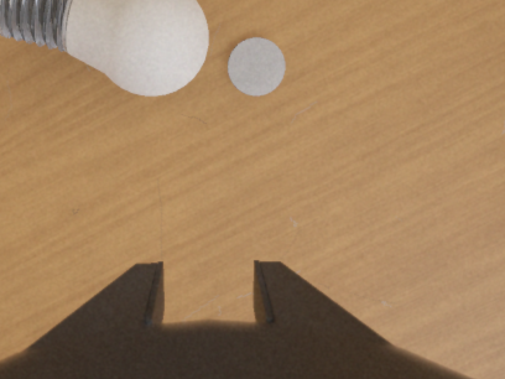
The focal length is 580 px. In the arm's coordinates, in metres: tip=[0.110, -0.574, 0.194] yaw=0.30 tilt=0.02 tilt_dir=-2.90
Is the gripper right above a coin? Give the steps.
Coin: pixel (256, 66)
Where the gripper would land: (212, 180)
Gap right in the image ≈ 0.018 m
Gap up in the image ≈ 0.048 m
Image right, in the arm's axes = (cos(yaw), sin(yaw)) = (cos(0.30), sin(0.30)) = (0.955, 0.296)
Image up, in the arm's axes = (-sin(yaw), cos(yaw)) = (-0.296, 0.955)
Move = gap right × image right + gap up × image up = 0.018 × (0.955, 0.296) + 0.048 × (-0.296, 0.955) = (0.003, 0.051) m
Target = tip + move = (0.110, -0.574) + (0.003, 0.051) = (0.113, -0.523) m
Distance to move = √(0.003² + 0.051²) = 0.051 m
Lined up (within 0.02 m)? 0.051 ≥ 0.02, so no
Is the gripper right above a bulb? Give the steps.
Bulb: pixel (109, 26)
Where the gripper would land: (212, 180)
Gap right in the image ≈ -0.034 m
Gap up in the image ≈ 0.063 m
Image right, in the arm's axes = (cos(yaw), sin(yaw)) = (cos(0.30), sin(0.30)) = (0.955, 0.296)
Image up, in the arm's axes = (-sin(yaw), cos(yaw)) = (-0.296, 0.955)
Move = gap right × image right + gap up × image up = -0.034 × (0.955, 0.296) + 0.063 × (-0.296, 0.955) = (-0.051, 0.050) m
Target = tip + move = (0.110, -0.574) + (-0.051, 0.050) = (0.059, -0.524) m
Distance to move = √((-0.051)² + 0.050²) = 0.071 m
Lined up (within 0.02 m)? 0.071 ≥ 0.02, so no
